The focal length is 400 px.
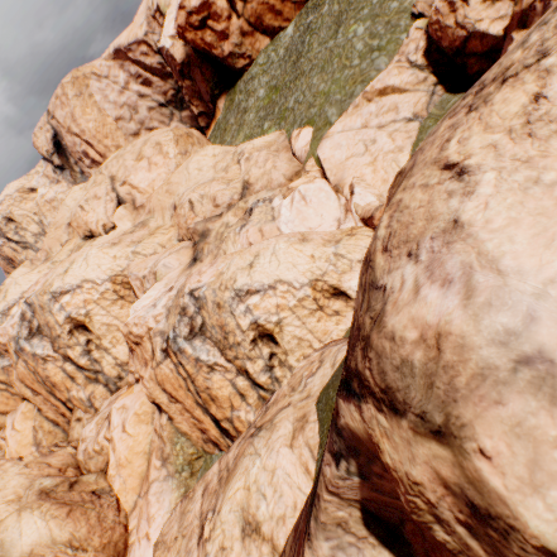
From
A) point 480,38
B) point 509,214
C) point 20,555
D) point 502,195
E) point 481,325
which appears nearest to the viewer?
point 481,325

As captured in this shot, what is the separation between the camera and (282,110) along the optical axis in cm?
4048

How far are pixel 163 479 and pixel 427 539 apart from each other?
2800cm

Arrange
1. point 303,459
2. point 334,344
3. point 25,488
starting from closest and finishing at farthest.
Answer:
point 303,459 < point 334,344 < point 25,488

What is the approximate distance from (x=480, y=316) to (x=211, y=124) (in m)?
69.7

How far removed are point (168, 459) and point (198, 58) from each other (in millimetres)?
54528

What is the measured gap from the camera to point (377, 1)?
3282 centimetres

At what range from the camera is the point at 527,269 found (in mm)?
1233

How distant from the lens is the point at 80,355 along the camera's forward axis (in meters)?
39.4

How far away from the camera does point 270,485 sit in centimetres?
545

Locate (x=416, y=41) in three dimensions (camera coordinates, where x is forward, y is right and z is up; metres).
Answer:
(25.89, 8.77, 15.20)

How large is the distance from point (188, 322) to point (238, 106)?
38.2 meters

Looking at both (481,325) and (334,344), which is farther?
(334,344)

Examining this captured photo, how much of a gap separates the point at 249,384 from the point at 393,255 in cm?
2073

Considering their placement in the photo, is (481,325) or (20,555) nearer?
(481,325)

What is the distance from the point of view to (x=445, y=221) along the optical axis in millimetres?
1867

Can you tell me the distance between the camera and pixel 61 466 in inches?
1252

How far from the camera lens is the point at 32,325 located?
1658 inches

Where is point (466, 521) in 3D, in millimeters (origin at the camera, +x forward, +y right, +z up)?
(1095, 499, -644)

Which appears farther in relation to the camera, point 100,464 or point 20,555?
point 100,464

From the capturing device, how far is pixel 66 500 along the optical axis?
87.4ft

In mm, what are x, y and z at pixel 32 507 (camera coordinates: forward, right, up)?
(24288, -14947, -13830)

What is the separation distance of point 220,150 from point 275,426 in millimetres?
41205
